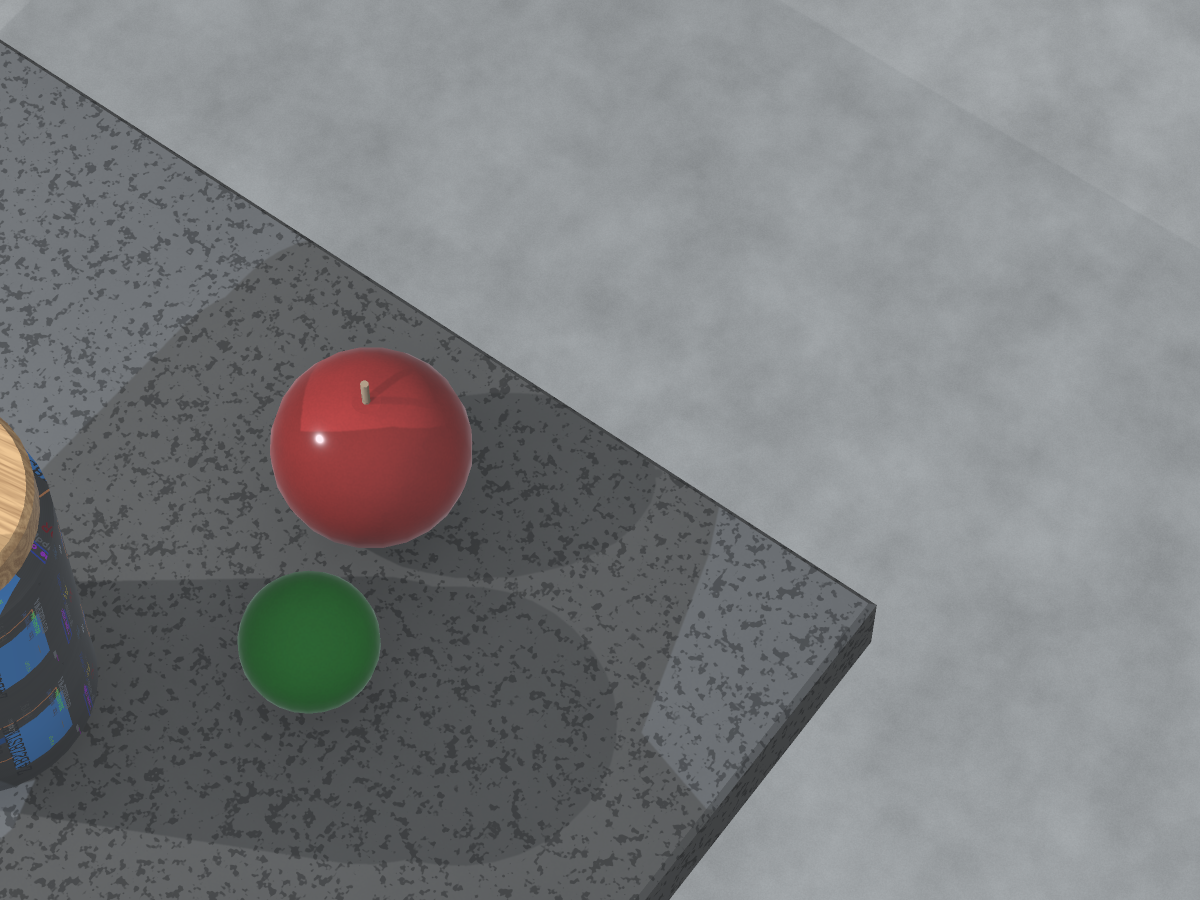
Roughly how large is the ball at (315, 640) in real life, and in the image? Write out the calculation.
Actual size ~ 4.2 cm
Opposite edges: (238, 648), (379, 635)
Size in the image = sqrt((379 - 238)**2 + (648 - 635)**2) = 142 px
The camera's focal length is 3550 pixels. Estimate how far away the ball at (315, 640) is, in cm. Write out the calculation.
Distance from the camera = focal length * actual size / size in the image = 3550 * 4.2 / 142 = 105.0 cm
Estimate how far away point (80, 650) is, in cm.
104.2
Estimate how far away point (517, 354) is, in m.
1.98
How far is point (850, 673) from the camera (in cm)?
188.2
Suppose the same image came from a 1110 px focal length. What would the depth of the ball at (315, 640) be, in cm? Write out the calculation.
Distance from the camera = focal length * actual size / size in the image = 1110 * 4.2 / 142 = 32.8 cm
